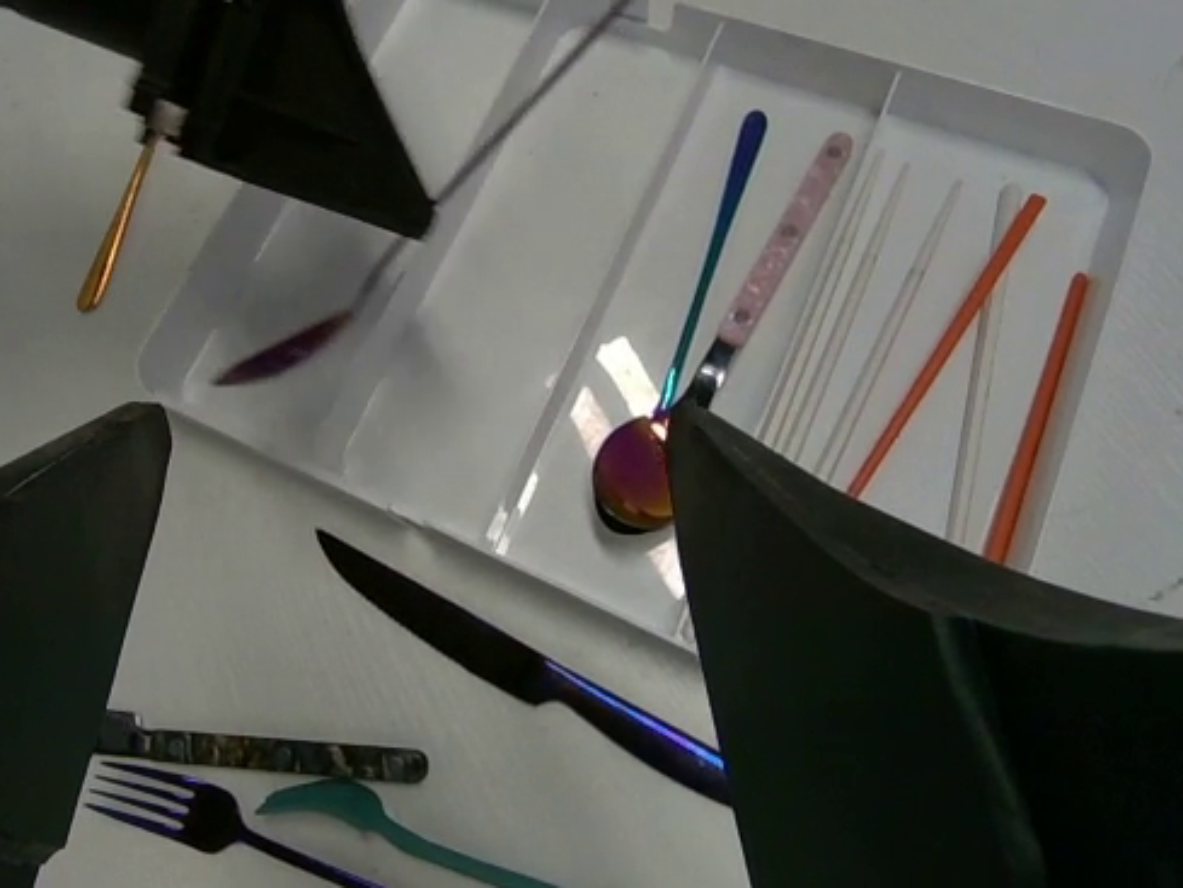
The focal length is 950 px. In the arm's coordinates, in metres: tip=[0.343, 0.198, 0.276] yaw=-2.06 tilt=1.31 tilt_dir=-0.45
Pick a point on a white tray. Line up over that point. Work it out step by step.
White tray: pixel (463, 407)
Where the gripper would land: (543, 625)
Offset right in the picture ~ -0.032 m
Offset up in the picture ~ 0.093 m
Picture right, in the arm's axes = (cos(yaw), sin(yaw)) = (cos(-2.06), sin(-2.06)) = (-0.470, -0.883)
Picture up, in the arm's axes = (-sin(yaw), cos(yaw)) = (0.883, -0.470)
Move = offset right * picture right + offset up * picture up = -0.032 * (-0.470, -0.883) + 0.093 * (0.883, -0.470) = (0.097, -0.015) m
Goal = tip + move = (0.343, 0.198) + (0.097, -0.015) = (0.440, 0.183) m
Length of the move = sqrt(0.097**2 + (-0.015)**2) = 0.098 m
Lined up already (within 0.02 m)? 0.098 >= 0.02, so no
